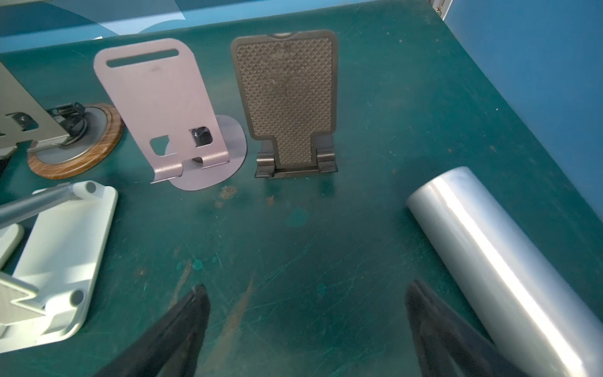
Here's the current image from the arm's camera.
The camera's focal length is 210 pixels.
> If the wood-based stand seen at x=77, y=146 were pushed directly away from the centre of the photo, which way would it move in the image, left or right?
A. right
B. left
B
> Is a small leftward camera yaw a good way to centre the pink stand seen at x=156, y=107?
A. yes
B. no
A
